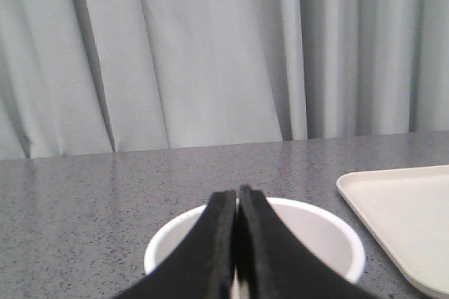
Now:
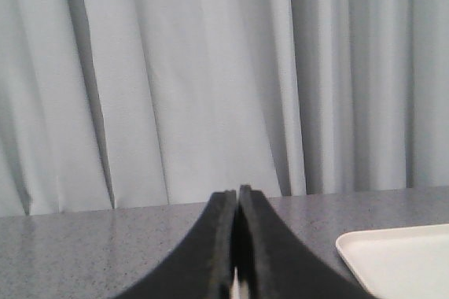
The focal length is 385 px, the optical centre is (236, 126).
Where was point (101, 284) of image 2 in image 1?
[104, 221]
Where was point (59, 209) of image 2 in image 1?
[60, 153]
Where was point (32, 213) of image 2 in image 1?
[33, 156]
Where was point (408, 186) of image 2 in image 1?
[411, 130]
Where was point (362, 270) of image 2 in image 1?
[362, 207]
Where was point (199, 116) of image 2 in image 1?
[198, 59]
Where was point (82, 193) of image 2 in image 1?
[81, 137]
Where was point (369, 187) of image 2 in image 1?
[371, 132]
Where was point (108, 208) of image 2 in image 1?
[109, 151]
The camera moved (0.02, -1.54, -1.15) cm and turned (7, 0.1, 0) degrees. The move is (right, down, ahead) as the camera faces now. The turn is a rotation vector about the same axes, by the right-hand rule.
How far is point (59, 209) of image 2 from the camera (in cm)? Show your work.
Same point in image 1: (60, 153)
Lens distortion: small
Without the rotation = (60, 153) rotated by (-7, -0.1, 0) degrees = (56, 201)
Disparity in y = 201 - 209 = -8 px, too small to triangulate
Depth by eye ≈ 64.5 cm
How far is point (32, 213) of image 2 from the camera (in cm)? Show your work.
Same point in image 1: (33, 156)
Lens distortion: small
Without the rotation = (33, 156) rotated by (-7, -0.1, 0) degrees = (29, 204)
Disparity in y = 204 - 213 = -9 px, too small to triangulate
Depth by eye ≈ 64.5 cm
